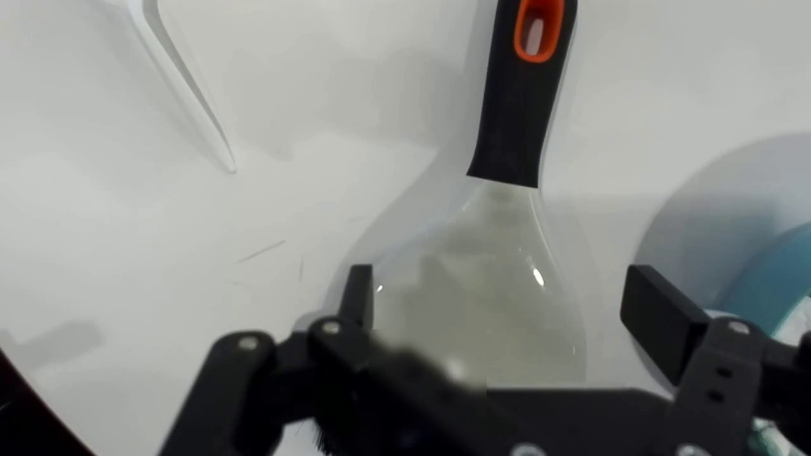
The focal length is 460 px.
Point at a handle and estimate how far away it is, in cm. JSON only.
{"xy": [522, 83], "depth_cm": 22.3}
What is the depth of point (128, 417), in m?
0.308
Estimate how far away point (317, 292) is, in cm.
28.0
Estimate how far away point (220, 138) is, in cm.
25.4
